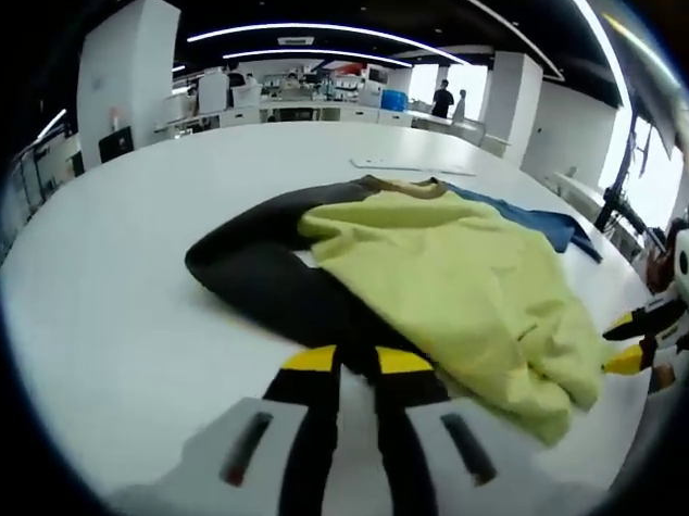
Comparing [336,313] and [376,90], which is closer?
[336,313]

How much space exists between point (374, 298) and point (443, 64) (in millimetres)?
7381

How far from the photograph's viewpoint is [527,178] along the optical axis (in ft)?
1.902

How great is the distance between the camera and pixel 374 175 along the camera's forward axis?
0.357 meters

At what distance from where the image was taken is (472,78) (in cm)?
368.1

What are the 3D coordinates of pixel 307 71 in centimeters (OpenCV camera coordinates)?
(-114.4, -533.0, 489.1)

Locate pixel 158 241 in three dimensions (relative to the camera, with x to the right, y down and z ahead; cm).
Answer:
(-20.6, -1.6, 19.0)

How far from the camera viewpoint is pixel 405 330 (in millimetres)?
123

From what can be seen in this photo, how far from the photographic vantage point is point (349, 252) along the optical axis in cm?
19.0

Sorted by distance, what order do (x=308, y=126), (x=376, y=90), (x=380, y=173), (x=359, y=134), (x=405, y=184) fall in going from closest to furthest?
(x=405, y=184)
(x=380, y=173)
(x=359, y=134)
(x=308, y=126)
(x=376, y=90)

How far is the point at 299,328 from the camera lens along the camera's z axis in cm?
13.2

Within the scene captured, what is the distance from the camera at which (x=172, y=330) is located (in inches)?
4.80

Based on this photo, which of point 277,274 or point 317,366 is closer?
point 317,366

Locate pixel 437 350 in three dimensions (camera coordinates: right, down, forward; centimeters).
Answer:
(5.1, 5.1, 11.2)

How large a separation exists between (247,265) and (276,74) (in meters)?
7.139

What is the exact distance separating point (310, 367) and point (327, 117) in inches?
110.41

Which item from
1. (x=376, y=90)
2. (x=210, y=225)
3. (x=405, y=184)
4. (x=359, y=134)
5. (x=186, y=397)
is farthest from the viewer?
(x=376, y=90)

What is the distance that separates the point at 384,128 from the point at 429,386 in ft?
2.947

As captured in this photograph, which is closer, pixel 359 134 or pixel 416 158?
pixel 416 158

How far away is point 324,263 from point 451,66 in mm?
7158

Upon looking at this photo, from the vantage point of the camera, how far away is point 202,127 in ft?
9.338

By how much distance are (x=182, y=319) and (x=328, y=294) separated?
0.111 metres

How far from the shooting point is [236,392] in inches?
4.03
